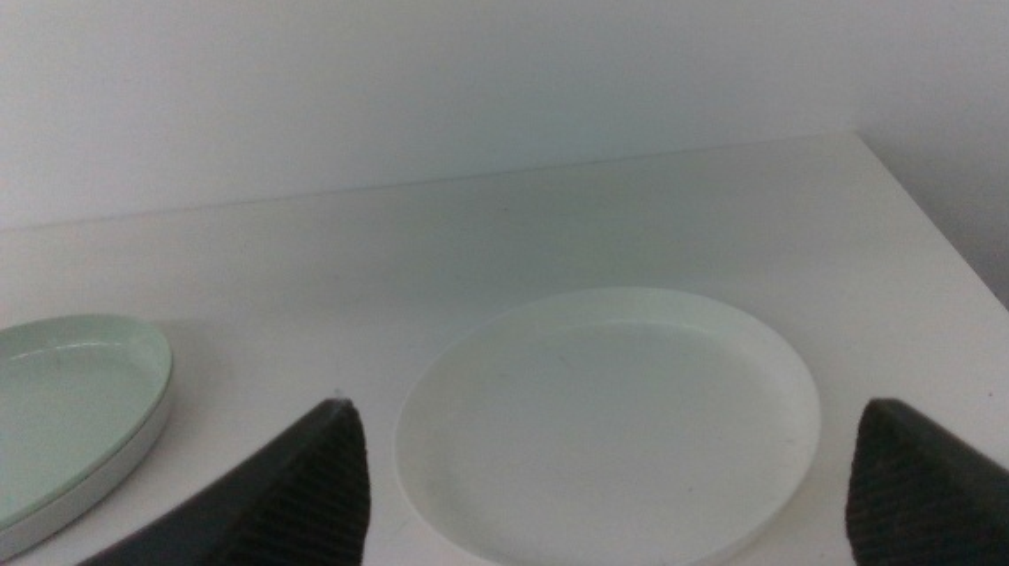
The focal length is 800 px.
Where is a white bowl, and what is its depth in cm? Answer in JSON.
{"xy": [613, 416], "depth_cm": 37.1}
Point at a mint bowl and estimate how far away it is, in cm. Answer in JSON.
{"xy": [73, 409], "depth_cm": 42.8}
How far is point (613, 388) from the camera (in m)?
0.39
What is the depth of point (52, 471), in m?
0.39
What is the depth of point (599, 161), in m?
0.64
